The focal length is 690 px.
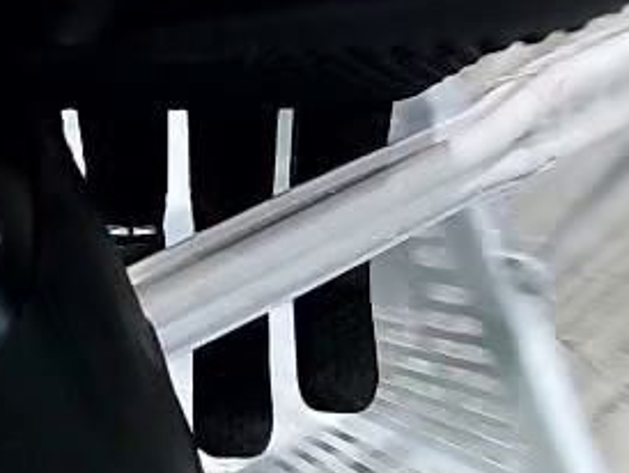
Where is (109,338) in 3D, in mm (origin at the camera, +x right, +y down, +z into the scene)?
(-19, 9, 61)

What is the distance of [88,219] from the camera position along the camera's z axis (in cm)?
6.2

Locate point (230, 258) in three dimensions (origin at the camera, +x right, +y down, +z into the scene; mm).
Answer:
(-14, 4, 112)

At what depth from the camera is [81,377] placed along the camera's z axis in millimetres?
59

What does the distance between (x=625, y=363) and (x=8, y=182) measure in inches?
27.95

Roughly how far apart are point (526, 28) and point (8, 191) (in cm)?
4.6

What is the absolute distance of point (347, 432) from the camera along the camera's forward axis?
40.2cm

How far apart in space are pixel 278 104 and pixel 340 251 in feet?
0.165

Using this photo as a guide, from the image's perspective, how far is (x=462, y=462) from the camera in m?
0.362

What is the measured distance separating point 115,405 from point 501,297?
272mm

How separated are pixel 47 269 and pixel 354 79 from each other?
36mm

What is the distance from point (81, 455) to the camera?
0.201 feet

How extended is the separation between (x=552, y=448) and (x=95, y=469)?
0.289 metres

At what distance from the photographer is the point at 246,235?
0.370ft

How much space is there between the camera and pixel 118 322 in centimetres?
6.3

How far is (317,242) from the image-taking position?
0.399ft

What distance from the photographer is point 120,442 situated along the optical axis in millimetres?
64

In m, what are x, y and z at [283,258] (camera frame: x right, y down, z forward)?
(-0.005, 0.004, 0.118)
